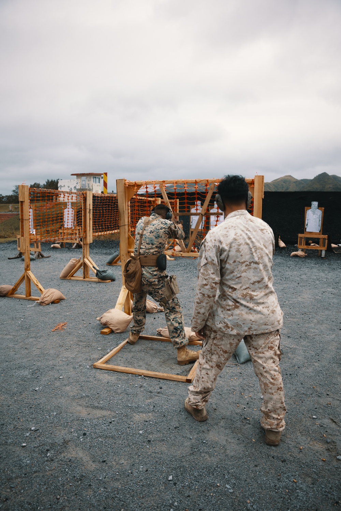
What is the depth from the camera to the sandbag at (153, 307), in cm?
584.0
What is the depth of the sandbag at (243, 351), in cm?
392.6
